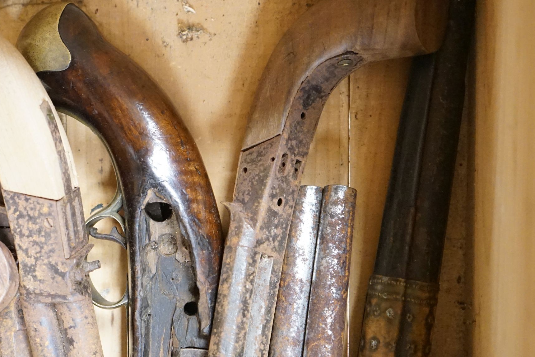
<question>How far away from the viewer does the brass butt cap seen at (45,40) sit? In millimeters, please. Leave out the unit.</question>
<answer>488</answer>
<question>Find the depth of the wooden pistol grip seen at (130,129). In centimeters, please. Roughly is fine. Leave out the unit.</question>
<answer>48</answer>
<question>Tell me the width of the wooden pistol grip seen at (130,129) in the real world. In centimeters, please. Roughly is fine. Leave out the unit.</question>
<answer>4</answer>
